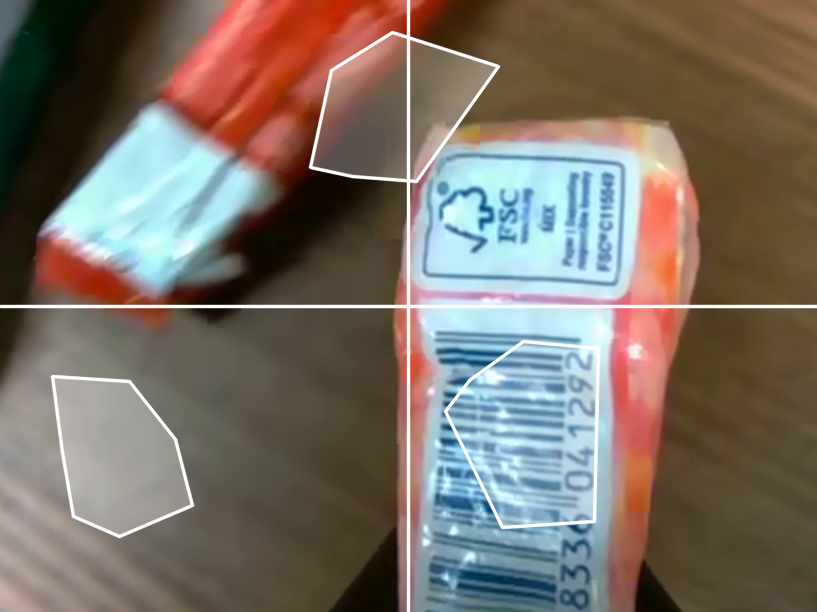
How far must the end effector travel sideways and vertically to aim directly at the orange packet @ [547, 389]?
0.4 centimetres right and 3.5 centimetres up
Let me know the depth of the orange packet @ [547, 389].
About 6.4 centimetres
